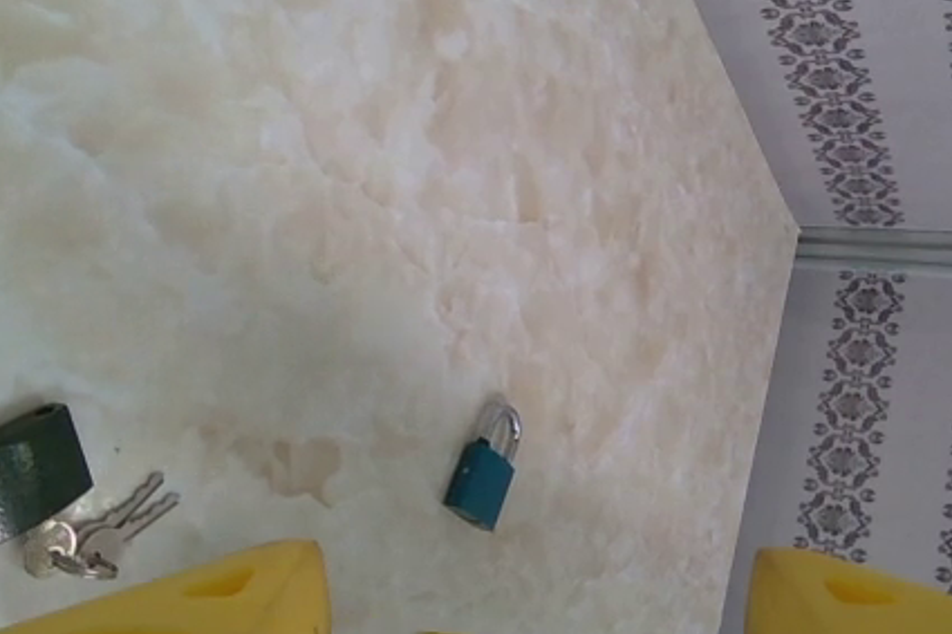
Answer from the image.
(1) How far across, left or right, is the small blue padlock at <484, 471> from the jaws?
Solution: 2.7 centimeters to the left
(2) Should the TCP slide left or right to align with the black padlock at <21, 471>?
Solution: left
(3) How far should I advance the hand so its fingertips are level with the black padlock at <21, 471>?
Solution: approx. 12.6 centimeters
